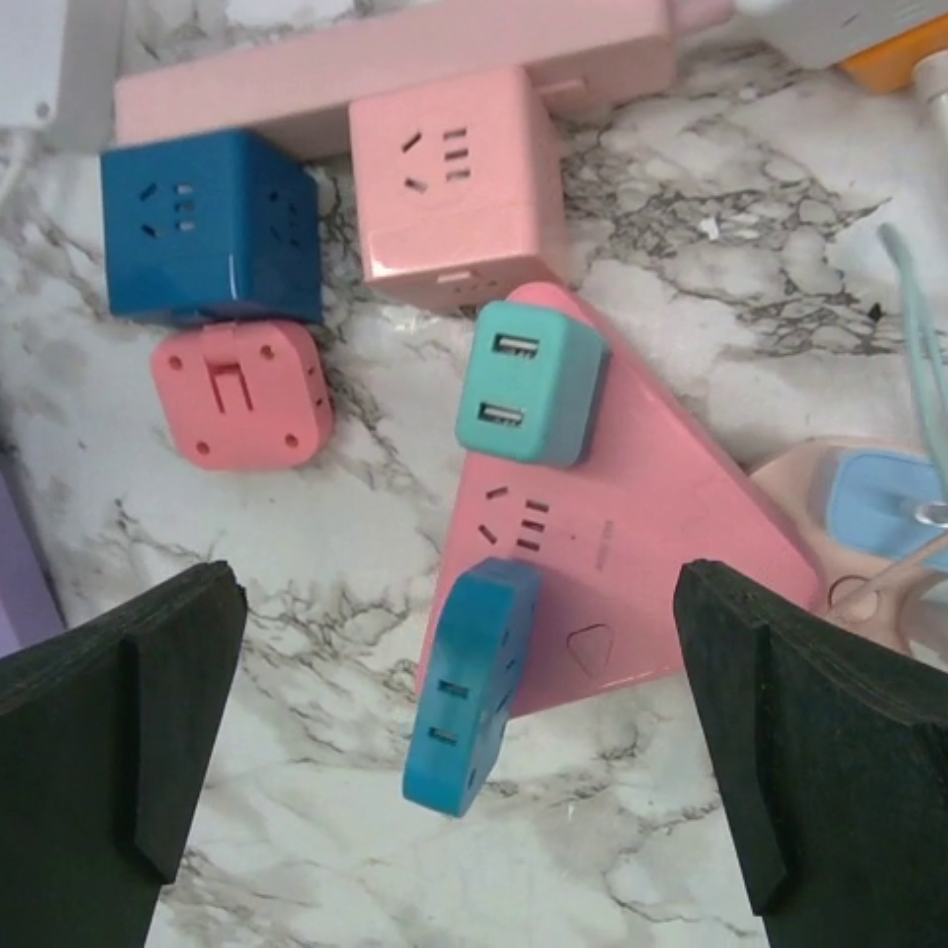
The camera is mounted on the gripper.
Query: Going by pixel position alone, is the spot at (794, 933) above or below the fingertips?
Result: Below
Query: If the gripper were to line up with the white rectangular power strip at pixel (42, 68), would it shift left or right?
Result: left
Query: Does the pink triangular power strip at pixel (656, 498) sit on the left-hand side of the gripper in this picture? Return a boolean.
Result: False
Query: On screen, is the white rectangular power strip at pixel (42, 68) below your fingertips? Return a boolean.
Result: False
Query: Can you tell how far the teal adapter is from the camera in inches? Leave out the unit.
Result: 7.6
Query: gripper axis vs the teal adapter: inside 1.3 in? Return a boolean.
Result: True
